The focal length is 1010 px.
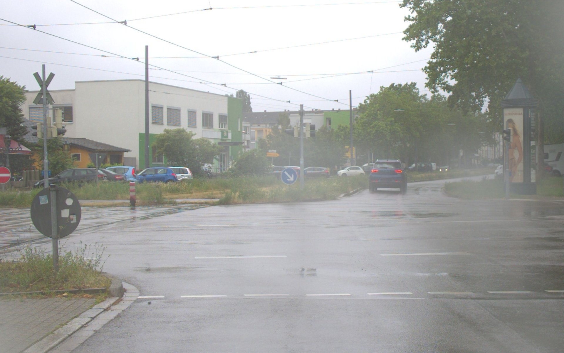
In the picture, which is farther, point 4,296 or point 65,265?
point 65,265

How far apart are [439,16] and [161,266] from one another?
3839 cm

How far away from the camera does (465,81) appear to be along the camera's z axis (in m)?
60.9

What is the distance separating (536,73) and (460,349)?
42467 mm

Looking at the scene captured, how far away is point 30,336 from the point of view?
842 cm

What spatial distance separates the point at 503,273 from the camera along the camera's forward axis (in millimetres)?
13514

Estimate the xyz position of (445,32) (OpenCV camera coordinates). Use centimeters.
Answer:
(831, -698, 5052)

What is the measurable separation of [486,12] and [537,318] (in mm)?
40703

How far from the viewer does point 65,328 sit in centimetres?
888

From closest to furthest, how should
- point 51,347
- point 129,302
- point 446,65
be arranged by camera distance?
point 51,347 < point 129,302 < point 446,65

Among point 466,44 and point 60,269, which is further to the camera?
point 466,44

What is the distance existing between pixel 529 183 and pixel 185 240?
3052cm

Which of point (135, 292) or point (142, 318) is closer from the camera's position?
point (142, 318)

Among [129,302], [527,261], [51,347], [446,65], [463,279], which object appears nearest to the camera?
[51,347]

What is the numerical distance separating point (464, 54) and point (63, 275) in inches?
1659

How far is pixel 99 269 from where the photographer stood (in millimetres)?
12157

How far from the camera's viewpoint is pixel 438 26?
166 ft

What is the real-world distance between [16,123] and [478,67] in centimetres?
3183

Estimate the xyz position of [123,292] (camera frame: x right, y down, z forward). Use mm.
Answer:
(-1697, 1280, 10891)

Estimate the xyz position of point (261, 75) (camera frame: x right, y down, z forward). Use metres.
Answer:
(-0.65, -3.47, 36.01)

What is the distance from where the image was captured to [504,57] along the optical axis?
48.8 m

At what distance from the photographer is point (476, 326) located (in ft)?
30.0

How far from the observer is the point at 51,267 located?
38.1 ft
